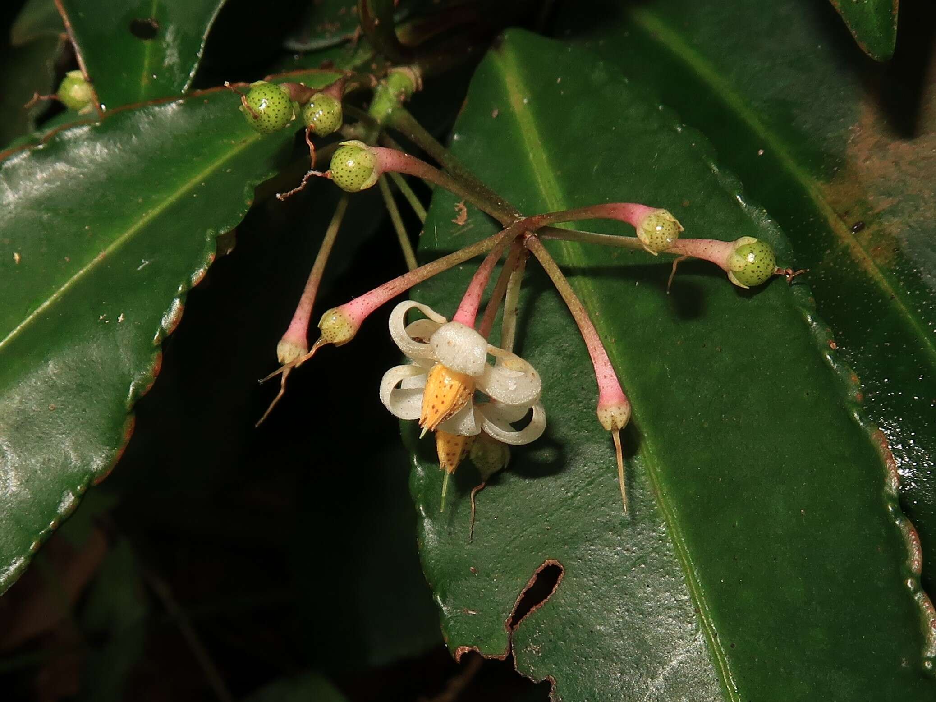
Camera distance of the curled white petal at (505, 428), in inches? 3.8 in.
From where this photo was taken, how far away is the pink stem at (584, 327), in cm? 9.4 cm.
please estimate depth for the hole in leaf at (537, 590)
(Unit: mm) 109 mm.
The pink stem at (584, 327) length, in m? 0.014 m.
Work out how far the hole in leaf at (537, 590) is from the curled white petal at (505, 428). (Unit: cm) 1.9 cm.
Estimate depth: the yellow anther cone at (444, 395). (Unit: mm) 91 mm.
